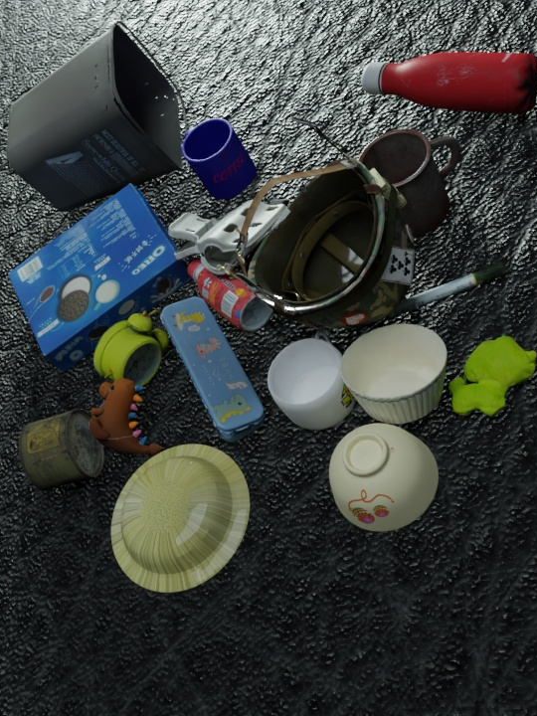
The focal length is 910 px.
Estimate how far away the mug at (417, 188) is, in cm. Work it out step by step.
Edges: (380, 135), (441, 224)
Actual size across the line of sight ≈ 13.2 cm
Size in the image = √((441 − 380)² + (224 − 135)²) = 108 px
Depth = focal length × actual size / size in the image = 910 × 13.2 / 108 = 111.2 cm
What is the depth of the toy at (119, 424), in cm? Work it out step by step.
Edges: (124, 378), (124, 453)
Actual size across the line of sight ≈ 9.5 cm
Size in the image = 453 − 378 = 75 px
Depth = focal length × actual size / size in the image = 910 × 9.5 / 75 = 115.3 cm
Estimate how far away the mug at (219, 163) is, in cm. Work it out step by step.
Edges: (197, 124), (241, 192)
Actual size across the line of sight ≈ 11.7 cm
Size in the image = √((241 − 197)² + (192 − 124)²) = 81 px
Depth = focal length × actual size / size in the image = 910 × 11.7 / 81 = 131.4 cm
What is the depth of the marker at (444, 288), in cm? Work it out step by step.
Edges: (395, 310), (507, 267)
Actual size across the line of sight ≈ 14.1 cm
Size in the image = √((507 − 395)² + (310 − 267)²) = 120 px
Depth = focal length × actual size / size in the image = 910 × 14.1 / 120 = 106.9 cm
